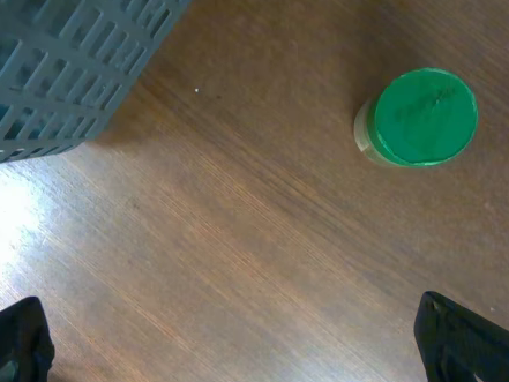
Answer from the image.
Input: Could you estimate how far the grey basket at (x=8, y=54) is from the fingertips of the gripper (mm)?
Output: 170
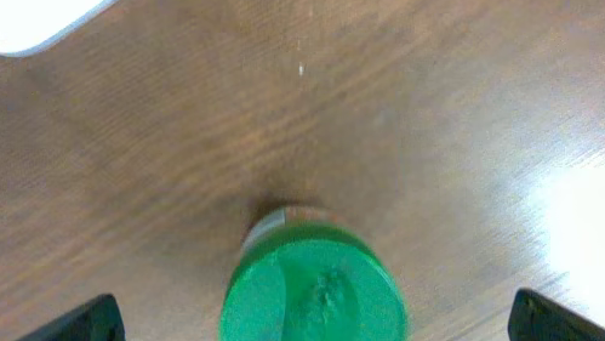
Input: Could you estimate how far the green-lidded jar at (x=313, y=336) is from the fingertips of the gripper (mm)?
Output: 42
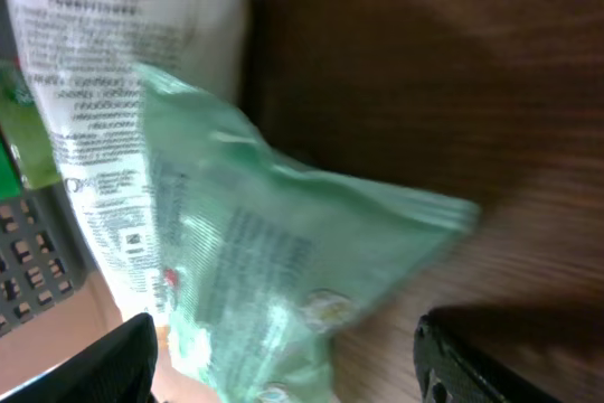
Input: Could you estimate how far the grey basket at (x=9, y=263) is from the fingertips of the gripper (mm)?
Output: 396
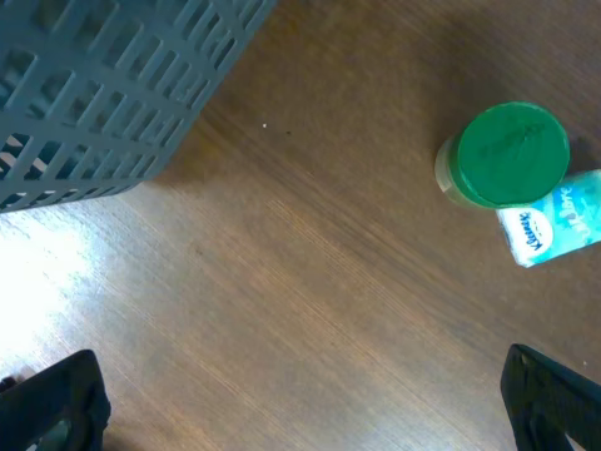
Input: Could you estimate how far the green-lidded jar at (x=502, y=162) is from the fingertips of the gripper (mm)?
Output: 213
